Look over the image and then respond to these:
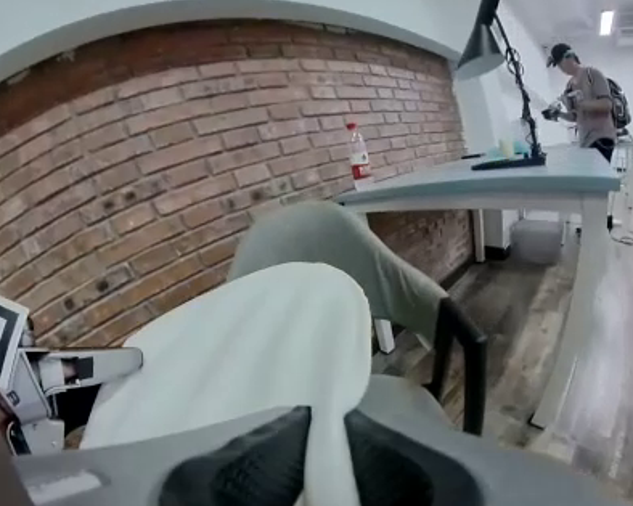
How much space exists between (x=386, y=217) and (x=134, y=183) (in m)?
0.954

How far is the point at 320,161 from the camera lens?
0.872 metres

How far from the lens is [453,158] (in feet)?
4.578

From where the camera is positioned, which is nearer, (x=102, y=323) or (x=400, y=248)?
(x=102, y=323)

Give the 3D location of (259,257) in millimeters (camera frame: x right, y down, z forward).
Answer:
(-126, 9, 532)

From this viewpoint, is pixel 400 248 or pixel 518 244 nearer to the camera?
pixel 400 248

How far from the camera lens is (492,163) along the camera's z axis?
58.6 cm

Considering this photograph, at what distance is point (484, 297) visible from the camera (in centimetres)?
123.1

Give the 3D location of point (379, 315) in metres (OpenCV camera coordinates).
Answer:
(0.135, 0.131, 0.490)

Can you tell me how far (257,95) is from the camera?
0.727m

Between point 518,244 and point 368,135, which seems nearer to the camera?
point 368,135

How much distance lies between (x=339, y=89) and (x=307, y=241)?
74.0 cm

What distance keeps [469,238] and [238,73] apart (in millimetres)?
1679

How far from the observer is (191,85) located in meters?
0.615

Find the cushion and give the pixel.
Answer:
(246, 334)

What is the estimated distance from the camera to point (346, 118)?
921 mm

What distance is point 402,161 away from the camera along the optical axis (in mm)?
1121

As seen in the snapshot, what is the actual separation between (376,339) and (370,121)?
0.990 meters
